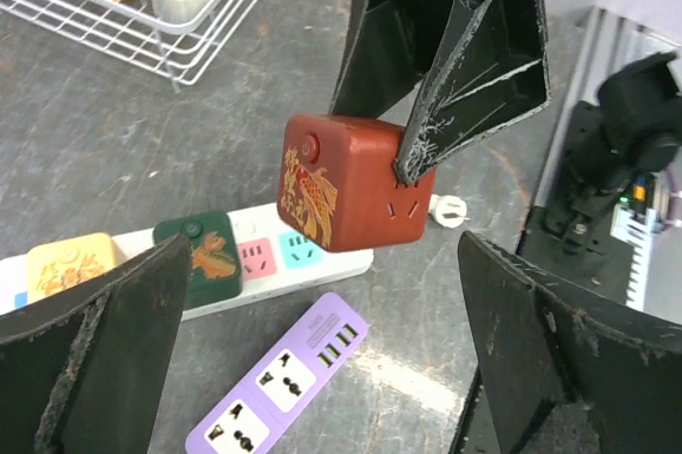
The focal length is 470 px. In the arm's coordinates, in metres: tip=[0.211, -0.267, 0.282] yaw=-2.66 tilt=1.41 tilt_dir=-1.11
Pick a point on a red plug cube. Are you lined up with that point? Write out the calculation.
Red plug cube: at (352, 183)
Where the gripper would land if lowered vertically: (291, 364)
Offset right in the image ≈ 0.015 m
Offset up in the image ≈ 0.040 m
Image right, in the arm's axes = (cos(yaw), sin(yaw)) = (cos(-2.66), sin(-2.66)) = (-0.886, -0.463)
Image up, in the arm's axes = (-sin(yaw), cos(yaw)) = (0.463, -0.886)
Move = offset right × image right + offset up × image up = 0.015 × (-0.886, -0.463) + 0.040 × (0.463, -0.886) = (0.005, -0.042) m
Goal = tip + move = (0.211, -0.267) + (0.005, -0.042) = (0.216, -0.309) m
Length of the move = √(0.005² + (-0.042)²) = 0.042 m
Lined up (within 0.02 m)? 0.042 ≥ 0.02, so no
